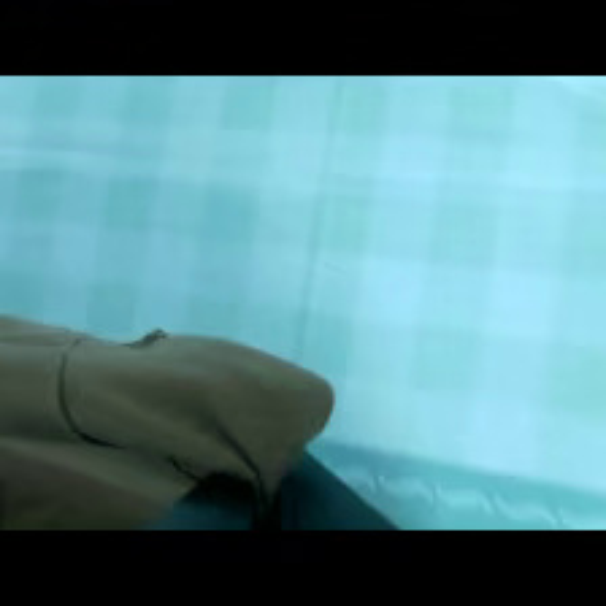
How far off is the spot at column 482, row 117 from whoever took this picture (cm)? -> 40.8 cm
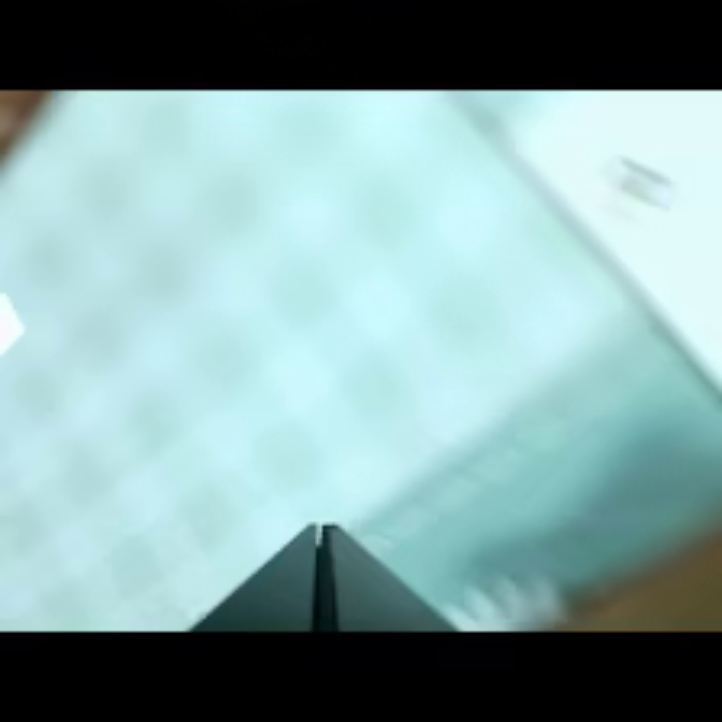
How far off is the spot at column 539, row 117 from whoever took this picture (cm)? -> 46.6 cm
